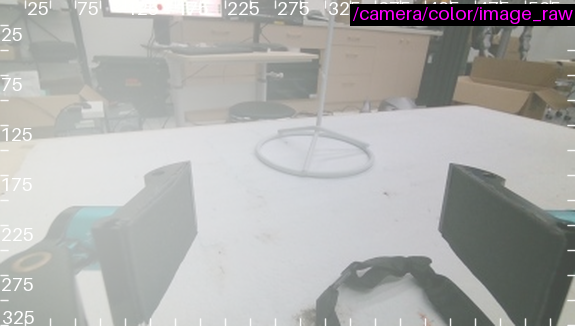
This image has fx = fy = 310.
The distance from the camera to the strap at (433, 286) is 0.18 meters.
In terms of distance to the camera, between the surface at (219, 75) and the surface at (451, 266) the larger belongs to the surface at (219, 75).
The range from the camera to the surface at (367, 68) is 3.34 meters.
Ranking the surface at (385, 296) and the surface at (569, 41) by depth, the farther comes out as the surface at (569, 41).
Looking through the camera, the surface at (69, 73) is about 2.47 meters away.
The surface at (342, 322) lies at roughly 0.16 meters from the camera.
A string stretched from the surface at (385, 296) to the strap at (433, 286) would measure 0.03 meters.
